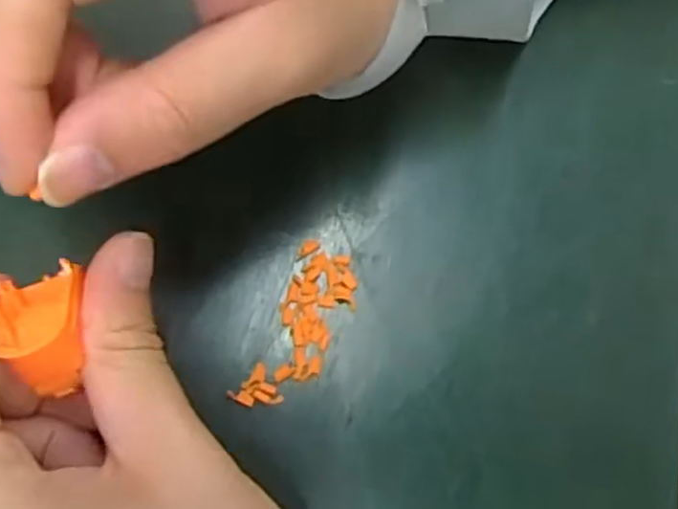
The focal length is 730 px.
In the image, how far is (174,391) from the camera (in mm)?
165

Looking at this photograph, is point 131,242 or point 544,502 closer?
point 131,242

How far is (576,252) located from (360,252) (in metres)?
0.07

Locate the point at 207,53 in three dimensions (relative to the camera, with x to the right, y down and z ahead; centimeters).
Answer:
(-2.8, -4.2, 15.4)

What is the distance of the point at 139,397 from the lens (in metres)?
0.16

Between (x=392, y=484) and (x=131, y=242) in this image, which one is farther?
(x=392, y=484)

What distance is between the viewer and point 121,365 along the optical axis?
0.16m

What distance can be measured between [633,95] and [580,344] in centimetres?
9.4

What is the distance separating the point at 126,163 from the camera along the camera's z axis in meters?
0.15

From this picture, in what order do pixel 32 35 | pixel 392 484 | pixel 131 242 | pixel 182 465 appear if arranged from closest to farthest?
pixel 32 35 < pixel 182 465 < pixel 131 242 < pixel 392 484

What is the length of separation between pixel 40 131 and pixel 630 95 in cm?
20.6

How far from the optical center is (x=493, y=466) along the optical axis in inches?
8.79

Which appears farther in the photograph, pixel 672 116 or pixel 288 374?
pixel 672 116

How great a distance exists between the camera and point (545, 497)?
22.2 centimetres

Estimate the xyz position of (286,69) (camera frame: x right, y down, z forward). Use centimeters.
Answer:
(-1.2, -4.2, 16.7)

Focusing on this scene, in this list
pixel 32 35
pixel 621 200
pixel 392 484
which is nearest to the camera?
pixel 32 35

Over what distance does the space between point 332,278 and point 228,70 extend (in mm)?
92

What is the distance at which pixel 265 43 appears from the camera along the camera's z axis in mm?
161

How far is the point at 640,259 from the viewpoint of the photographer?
247 millimetres

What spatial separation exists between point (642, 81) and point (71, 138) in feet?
0.67

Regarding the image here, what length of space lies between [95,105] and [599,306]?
170 millimetres

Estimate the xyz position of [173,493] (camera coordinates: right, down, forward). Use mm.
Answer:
(-33, 47, 143)

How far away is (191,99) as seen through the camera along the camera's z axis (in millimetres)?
151
